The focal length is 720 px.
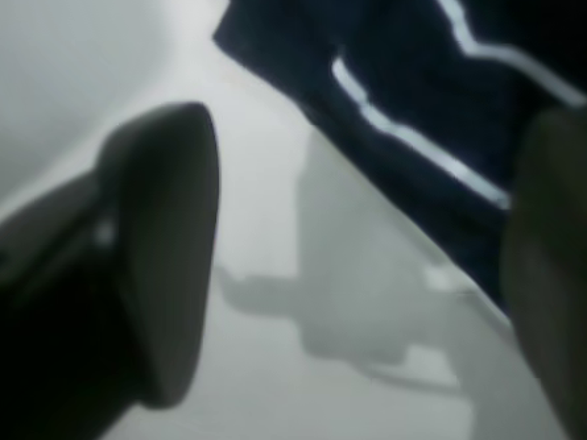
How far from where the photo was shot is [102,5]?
0.18 metres

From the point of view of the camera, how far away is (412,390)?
0.21 metres

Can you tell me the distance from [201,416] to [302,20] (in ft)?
0.50

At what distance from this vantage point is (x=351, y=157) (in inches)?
6.59

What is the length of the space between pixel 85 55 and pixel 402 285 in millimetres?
102

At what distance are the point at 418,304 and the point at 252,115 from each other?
68 millimetres

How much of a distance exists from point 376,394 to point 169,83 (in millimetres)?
110

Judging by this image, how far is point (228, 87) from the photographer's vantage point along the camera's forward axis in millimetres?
179

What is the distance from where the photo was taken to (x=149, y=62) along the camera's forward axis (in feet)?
0.60

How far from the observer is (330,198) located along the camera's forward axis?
18.7cm

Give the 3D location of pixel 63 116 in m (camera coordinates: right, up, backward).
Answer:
(-0.061, 0.028, -0.203)

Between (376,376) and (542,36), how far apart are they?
12.2 cm

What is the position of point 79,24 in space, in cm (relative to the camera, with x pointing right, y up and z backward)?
(-5.2, 4.9, -18.5)

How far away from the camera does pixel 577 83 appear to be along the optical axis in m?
0.13

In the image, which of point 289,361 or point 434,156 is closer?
point 434,156

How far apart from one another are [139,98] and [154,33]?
1.9cm

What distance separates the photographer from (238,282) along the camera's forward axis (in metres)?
0.21

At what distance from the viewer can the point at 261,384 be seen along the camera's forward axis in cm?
23.6

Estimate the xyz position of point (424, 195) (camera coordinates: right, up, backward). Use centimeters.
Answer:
(3.0, 0.6, -16.2)
